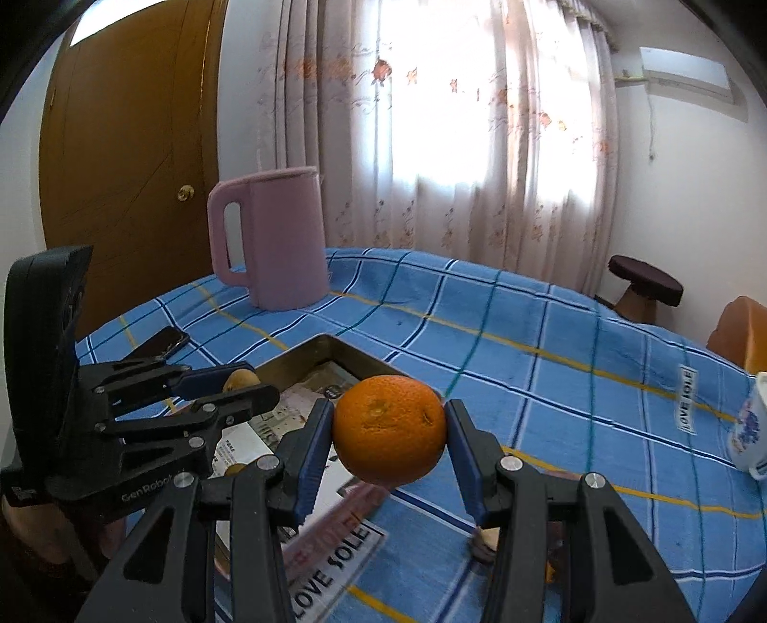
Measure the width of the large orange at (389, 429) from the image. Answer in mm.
42 mm.
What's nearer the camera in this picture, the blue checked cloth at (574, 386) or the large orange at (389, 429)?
The large orange.
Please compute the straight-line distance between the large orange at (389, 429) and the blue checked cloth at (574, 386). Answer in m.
0.276 m.
